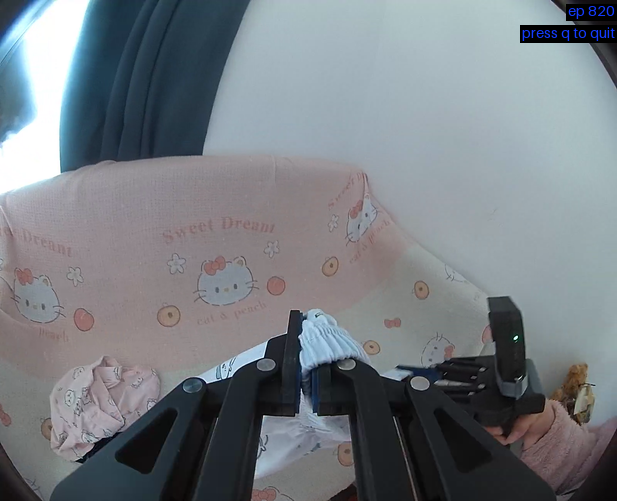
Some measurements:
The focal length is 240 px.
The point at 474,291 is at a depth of 593mm.
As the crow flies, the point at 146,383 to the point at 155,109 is 663mm.
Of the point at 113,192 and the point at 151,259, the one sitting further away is the point at 151,259.
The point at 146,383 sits 388mm from the camera.
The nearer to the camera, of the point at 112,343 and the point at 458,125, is the point at 112,343.
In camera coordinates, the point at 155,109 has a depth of 426mm.
